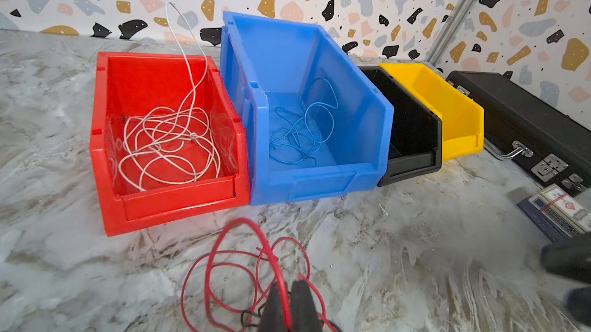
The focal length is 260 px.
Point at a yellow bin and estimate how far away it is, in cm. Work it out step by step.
Location: (460, 113)
Endpoints: (416, 63), (474, 153)
Size in pixels = sqrt((474 - 416)^2 + (153 - 63)^2) = 107 px
Actual size ≈ 18.1 cm
Depth = focal length * actual size / size in pixels = 260 * 18.1 / 107 = 44.0 cm
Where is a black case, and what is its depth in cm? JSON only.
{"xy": [574, 159], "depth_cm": 41.3}
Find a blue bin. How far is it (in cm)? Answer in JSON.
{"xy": [276, 56], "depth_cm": 39.3}
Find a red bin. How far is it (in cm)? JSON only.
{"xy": [139, 81], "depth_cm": 29.7}
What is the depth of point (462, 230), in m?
0.333
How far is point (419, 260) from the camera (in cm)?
28.5
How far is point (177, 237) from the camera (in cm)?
23.7
